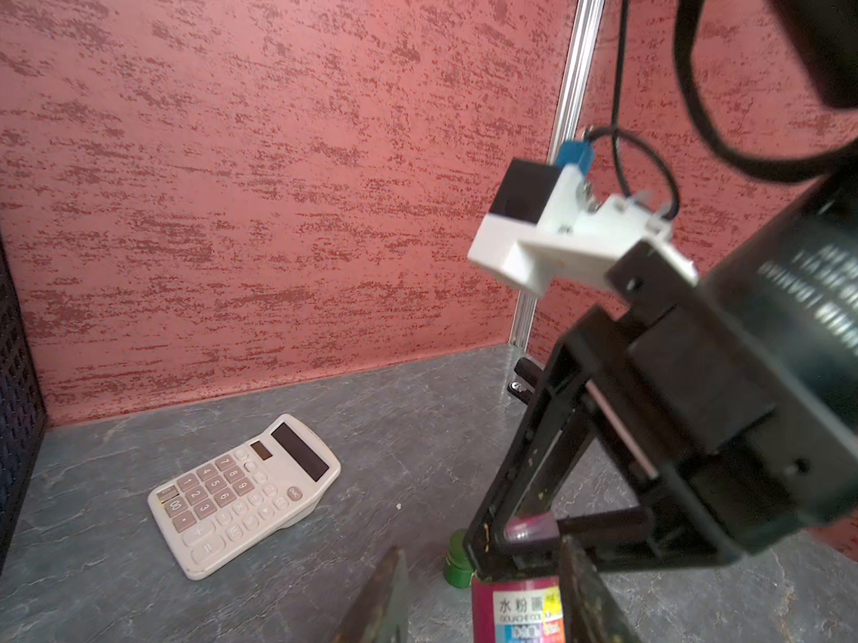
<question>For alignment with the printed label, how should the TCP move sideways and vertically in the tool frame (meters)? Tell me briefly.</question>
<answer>Roughly 0.014 m right and 0.034 m down.</answer>
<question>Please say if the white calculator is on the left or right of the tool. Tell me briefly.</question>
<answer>Left, as far as I can tell.</answer>
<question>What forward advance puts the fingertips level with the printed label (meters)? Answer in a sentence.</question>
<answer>That'd be 0.008 m.</answer>
